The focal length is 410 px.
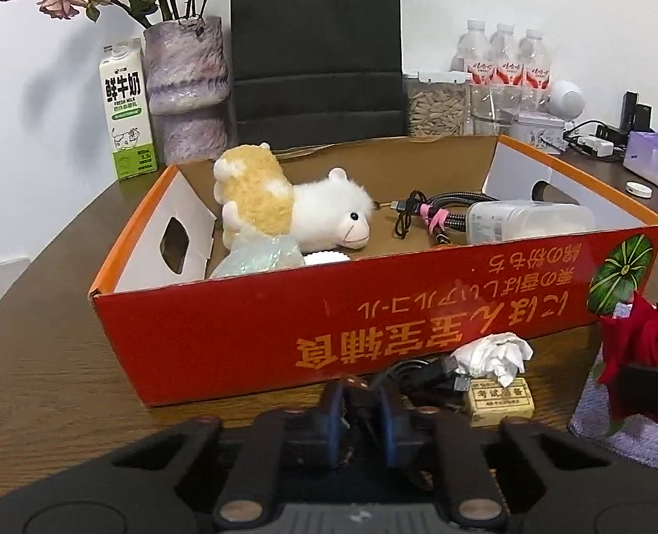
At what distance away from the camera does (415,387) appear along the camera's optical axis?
0.181 metres

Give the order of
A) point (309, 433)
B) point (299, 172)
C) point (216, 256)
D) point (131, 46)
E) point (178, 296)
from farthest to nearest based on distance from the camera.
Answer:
1. point (131, 46)
2. point (299, 172)
3. point (216, 256)
4. point (178, 296)
5. point (309, 433)

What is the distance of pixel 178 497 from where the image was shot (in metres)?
0.062

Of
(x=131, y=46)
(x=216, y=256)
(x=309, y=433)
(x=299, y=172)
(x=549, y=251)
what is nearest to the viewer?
(x=309, y=433)

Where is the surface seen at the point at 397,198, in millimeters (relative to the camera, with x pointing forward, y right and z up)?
(406, 69, 70)

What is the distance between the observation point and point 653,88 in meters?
0.673

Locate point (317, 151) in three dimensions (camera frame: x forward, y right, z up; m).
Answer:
(0.372, -0.011, 0.108)

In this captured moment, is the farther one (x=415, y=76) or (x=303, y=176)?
(x=415, y=76)

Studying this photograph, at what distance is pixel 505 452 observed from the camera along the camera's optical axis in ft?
0.258

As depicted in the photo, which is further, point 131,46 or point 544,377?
point 131,46

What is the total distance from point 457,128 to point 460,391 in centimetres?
55.2

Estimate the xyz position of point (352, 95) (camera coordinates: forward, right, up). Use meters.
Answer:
(0.583, 0.032, 0.262)

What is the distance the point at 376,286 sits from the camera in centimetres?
17.6

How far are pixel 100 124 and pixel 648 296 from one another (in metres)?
0.862

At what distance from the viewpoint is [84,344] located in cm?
24.8

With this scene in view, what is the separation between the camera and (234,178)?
312mm

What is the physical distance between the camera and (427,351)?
20.5 centimetres

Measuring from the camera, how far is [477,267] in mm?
181

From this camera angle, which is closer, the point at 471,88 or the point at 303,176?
the point at 303,176

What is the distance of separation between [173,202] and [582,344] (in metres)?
0.308

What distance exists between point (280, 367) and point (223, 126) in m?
0.546

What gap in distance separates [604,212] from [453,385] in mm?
190
